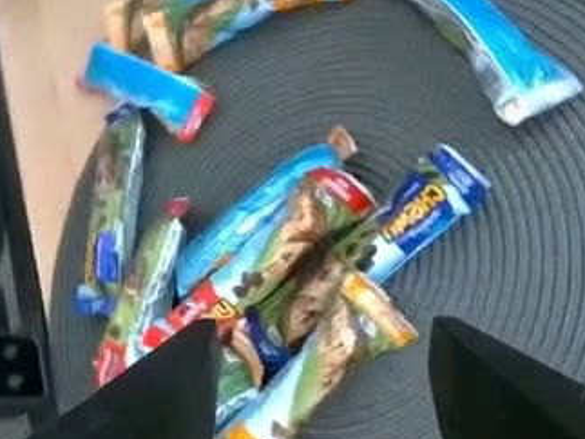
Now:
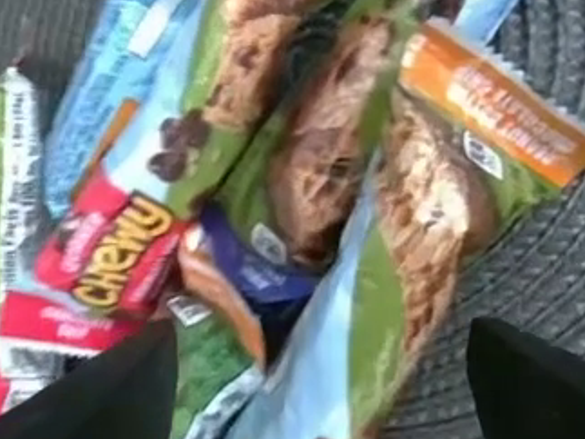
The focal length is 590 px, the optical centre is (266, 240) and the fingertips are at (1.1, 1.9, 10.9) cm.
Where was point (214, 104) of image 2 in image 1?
[267, 271]
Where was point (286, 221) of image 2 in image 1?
[285, 329]
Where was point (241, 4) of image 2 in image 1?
[289, 235]
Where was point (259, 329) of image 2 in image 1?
[262, 371]
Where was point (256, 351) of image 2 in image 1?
[257, 380]
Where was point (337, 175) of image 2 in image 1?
[310, 316]
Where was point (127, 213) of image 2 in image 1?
[217, 306]
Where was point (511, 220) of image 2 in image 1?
[375, 354]
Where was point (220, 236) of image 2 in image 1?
[253, 326]
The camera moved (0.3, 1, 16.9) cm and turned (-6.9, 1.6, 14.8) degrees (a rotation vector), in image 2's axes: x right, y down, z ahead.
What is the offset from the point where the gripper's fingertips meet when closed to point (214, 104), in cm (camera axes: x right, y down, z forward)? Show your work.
Same point in image 1: (267, 271)
Lens distortion: small
Corrected for the turn = (267, 271) rotated by (6.9, -1.6, -14.8) degrees = (249, 201)
Disparity in y = 201 - 104 = 97 px
Pixels from centre = 201 - 240 = -39 px
Depth = (focal length * move down - pixels from centre * move ahead) / disparity = (590 * 1 - (-39) * 16.9) / 97 = (590 - (-659.1)) / 97 = 1249.1 / 97 = 12.9 cm
Right of the camera = (x - centre x) * depth / focal length = (214 - 266) * 12.9 / 590 = -1.1 cm
Down from the camera = (y - centre y) * depth / focal length = (104 - 240) * 12.9 / 590 = -3.0 cm
From the fingertips = (right, down, depth) - fingertips = (-1.1, -3.0, 12.9) - (1.1, 1.9, 10.9) = (-2.2, -4.9, 2.0) cm
Between the fingers? no
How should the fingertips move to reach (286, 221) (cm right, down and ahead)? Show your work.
Same point in image 1: (285, 329)
Lens distortion: small, but the shift is too small to rely on once the turn is undone
Depth ~ 12.7 cm
Right of the camera = (x - centre x) * depth / focal length = (286 - 266) * 12.7 / 590 = 0.4 cm
Down from the camera = (y - centre y) * depth / focal length = (221 - 240) * 12.7 / 590 = -0.4 cm
From the fingertips = (right, down, depth) - fingertips = (0.4, -0.4, 12.7) - (1.1, 1.9, 10.9) = (-0.7, -2.3, 1.8) cm
Between the fingers? no
